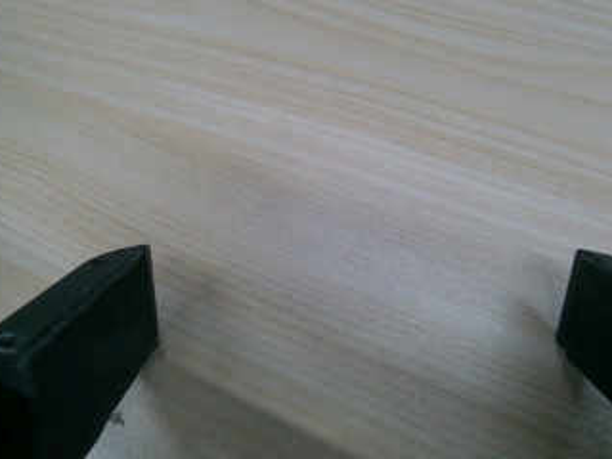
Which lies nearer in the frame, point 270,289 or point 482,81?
point 270,289

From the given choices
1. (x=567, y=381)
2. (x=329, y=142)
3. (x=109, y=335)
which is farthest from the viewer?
(x=329, y=142)

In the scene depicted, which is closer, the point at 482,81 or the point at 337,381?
the point at 337,381

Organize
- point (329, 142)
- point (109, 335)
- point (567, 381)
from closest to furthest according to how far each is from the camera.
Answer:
point (109, 335) → point (567, 381) → point (329, 142)

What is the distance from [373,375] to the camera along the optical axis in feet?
0.316

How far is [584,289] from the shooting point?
7.7 centimetres

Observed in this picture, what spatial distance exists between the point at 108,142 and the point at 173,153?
0.069 ft

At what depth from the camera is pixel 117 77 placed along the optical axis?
0.139 m

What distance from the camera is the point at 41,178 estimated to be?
4.79 inches

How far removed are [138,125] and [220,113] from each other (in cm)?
2.6

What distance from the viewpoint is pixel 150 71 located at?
139 mm

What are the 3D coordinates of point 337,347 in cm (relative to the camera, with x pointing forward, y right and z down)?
(9.9, 0.8, 2.8)

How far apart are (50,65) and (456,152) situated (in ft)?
0.448

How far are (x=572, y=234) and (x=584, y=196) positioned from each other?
0.014 metres

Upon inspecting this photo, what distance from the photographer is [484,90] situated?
0.133m

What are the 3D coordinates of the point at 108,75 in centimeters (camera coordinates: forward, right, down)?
(13.9, -6.6, -5.1)

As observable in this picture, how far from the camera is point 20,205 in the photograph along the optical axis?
0.118m

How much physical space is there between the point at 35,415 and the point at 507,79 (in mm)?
149

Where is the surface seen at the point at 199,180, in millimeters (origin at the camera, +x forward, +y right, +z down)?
(120, -30, -14)

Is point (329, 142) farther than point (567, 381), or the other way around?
point (329, 142)

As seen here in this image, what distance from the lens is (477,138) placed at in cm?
12.5

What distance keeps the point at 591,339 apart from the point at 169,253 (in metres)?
0.097

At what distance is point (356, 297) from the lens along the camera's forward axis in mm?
104
